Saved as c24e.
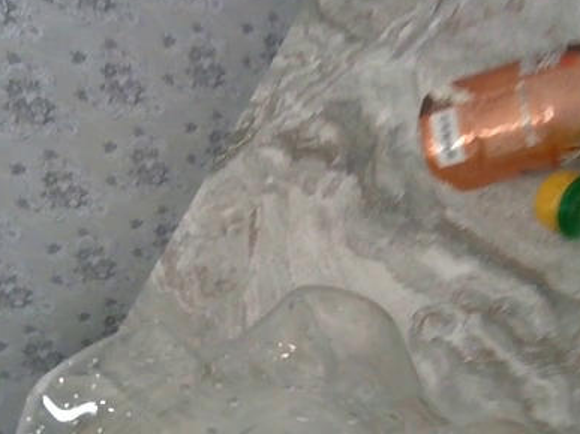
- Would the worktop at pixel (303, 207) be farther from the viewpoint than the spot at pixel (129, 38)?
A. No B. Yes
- A. No
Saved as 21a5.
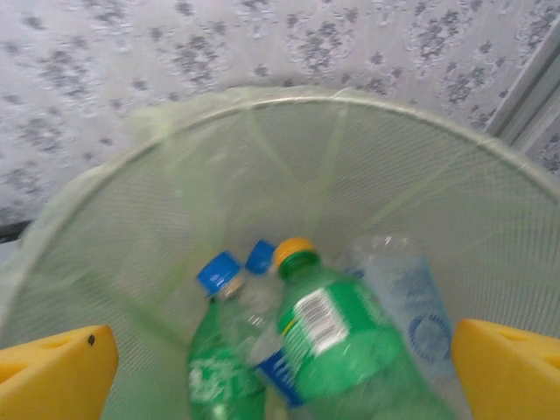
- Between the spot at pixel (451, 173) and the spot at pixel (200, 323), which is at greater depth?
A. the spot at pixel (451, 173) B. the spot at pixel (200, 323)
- B. the spot at pixel (200, 323)
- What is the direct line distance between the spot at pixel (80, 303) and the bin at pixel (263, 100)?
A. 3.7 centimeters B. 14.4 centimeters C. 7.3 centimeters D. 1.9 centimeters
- B. 14.4 centimeters
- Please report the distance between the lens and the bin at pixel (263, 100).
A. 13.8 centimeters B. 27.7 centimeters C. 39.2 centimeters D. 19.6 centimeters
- D. 19.6 centimeters
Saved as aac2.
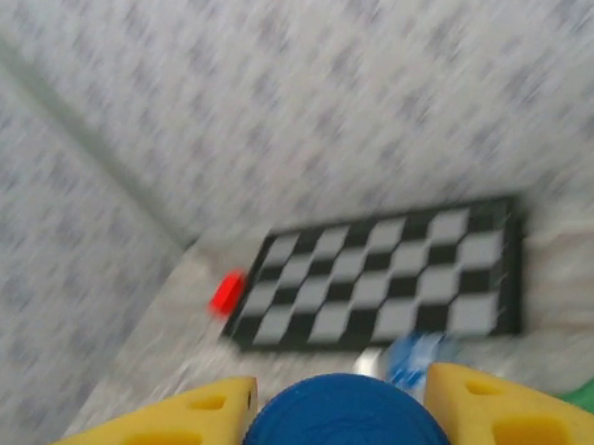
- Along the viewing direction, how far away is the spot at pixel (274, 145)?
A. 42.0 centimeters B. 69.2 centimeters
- B. 69.2 centimeters
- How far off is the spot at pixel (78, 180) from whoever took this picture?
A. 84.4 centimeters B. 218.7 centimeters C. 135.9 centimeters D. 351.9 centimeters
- A. 84.4 centimeters
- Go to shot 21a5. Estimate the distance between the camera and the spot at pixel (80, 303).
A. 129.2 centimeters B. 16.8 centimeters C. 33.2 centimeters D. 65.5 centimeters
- B. 16.8 centimeters
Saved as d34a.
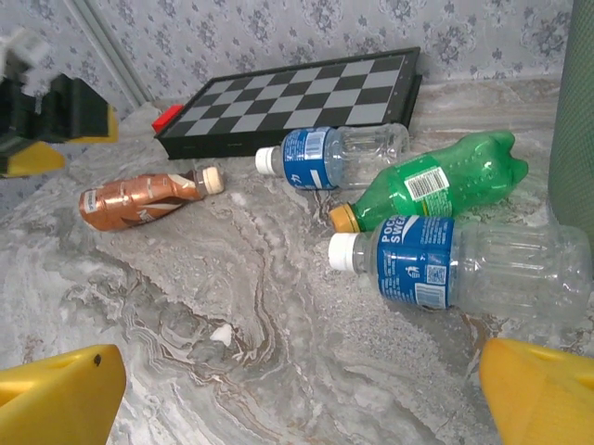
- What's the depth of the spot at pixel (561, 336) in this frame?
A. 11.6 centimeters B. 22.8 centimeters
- B. 22.8 centimeters
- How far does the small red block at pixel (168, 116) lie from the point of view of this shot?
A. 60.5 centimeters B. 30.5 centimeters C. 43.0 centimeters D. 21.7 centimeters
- A. 60.5 centimeters
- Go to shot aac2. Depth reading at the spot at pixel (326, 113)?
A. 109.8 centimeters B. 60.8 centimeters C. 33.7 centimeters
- B. 60.8 centimeters
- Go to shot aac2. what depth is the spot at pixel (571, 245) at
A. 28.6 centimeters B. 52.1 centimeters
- B. 52.1 centimeters
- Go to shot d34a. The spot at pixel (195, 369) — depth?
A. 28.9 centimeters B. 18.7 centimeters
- A. 28.9 centimeters
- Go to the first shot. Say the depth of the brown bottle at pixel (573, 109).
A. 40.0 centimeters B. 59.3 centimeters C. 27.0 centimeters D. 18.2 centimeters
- C. 27.0 centimeters
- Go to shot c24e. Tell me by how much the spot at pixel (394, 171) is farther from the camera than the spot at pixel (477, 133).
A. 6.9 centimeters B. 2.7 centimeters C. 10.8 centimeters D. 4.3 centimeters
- C. 10.8 centimeters
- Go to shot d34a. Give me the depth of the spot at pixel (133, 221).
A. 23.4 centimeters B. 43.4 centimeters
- B. 43.4 centimeters
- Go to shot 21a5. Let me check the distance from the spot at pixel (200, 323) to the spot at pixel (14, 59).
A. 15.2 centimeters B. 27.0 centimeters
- B. 27.0 centimeters
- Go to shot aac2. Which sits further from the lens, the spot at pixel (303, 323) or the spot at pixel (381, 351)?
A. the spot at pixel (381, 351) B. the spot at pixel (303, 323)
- B. the spot at pixel (303, 323)
